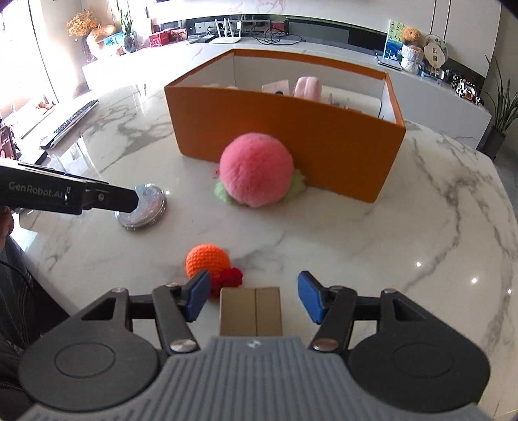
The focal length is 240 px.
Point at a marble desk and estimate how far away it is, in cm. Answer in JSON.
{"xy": [421, 226], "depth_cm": 26.7}
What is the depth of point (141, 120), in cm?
45.0
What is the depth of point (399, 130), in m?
0.20
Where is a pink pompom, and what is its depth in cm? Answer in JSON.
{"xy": [255, 169], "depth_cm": 24.1}
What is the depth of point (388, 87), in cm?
29.9
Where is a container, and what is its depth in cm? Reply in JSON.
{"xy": [291, 135], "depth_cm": 26.1}
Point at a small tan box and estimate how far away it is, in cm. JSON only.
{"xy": [251, 311], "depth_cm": 16.0}
